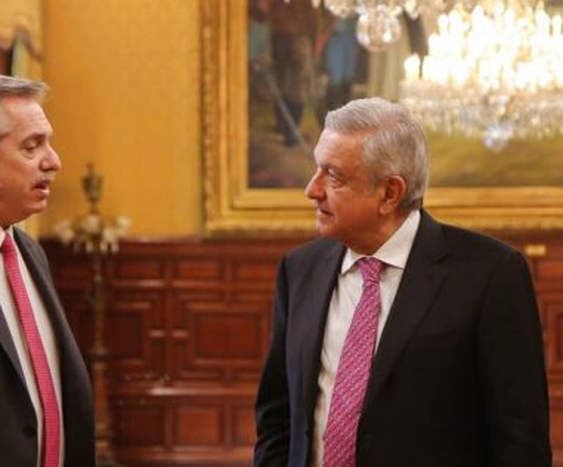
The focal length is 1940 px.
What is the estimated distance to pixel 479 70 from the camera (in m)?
13.2

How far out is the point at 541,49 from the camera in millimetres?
13258

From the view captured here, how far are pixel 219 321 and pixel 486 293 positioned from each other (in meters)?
11.6

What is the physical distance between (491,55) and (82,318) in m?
4.06

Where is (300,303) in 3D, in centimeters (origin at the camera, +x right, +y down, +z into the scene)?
(4, 14, 375)

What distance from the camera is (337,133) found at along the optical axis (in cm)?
360

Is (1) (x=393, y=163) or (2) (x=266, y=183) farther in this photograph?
(2) (x=266, y=183)

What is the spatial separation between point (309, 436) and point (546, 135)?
11.4 metres

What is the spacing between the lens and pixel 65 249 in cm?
1522

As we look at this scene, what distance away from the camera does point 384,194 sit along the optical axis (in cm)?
361

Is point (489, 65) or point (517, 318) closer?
point (517, 318)

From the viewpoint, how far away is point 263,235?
15.1m

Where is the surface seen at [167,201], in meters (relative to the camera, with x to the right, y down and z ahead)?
(-0.89, -0.25, 15.24)

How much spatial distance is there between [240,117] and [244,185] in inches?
20.9

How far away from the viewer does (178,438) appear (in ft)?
49.7

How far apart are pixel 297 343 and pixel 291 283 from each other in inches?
6.7

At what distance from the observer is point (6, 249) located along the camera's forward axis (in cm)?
359

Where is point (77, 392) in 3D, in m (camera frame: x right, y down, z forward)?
(-0.38, 0.29, 3.59)

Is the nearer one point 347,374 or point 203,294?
point 347,374

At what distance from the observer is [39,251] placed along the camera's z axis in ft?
12.3

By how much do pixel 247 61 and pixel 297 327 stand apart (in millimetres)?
11538
